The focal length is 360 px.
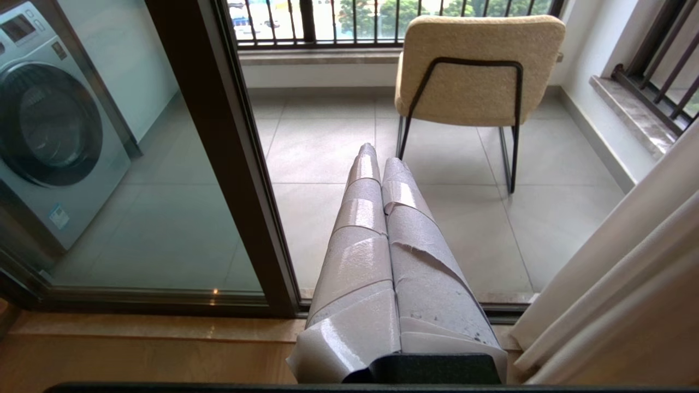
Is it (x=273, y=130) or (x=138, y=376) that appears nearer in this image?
(x=138, y=376)

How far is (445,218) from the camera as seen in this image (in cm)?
158.6

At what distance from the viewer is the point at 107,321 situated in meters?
1.272

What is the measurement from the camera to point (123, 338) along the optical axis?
1.236 meters

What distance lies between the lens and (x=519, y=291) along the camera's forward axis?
1.308m

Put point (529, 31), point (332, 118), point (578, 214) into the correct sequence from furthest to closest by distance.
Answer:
point (332, 118) > point (578, 214) > point (529, 31)

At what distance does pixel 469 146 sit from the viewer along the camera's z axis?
1.919 meters

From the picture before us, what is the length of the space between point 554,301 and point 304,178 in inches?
48.72

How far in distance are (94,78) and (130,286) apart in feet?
2.666

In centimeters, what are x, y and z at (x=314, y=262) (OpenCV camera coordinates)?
(-14.1, 24.8, 147.2)

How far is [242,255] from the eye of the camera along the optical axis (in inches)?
40.18

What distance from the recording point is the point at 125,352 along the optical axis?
120.4cm

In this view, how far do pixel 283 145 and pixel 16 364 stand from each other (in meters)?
1.420

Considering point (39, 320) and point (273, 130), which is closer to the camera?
point (39, 320)

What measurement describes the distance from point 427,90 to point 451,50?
0.202 m

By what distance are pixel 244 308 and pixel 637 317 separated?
3.561ft

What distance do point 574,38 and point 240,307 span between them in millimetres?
2173

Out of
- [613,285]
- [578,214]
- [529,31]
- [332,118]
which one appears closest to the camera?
[613,285]

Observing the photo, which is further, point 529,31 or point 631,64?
point 631,64

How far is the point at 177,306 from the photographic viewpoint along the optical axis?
4.069ft

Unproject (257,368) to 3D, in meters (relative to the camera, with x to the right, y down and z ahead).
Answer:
(-0.300, 0.549, 1.168)

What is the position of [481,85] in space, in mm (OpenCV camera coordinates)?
(490, -433, 1294)

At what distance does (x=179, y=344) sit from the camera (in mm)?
1219
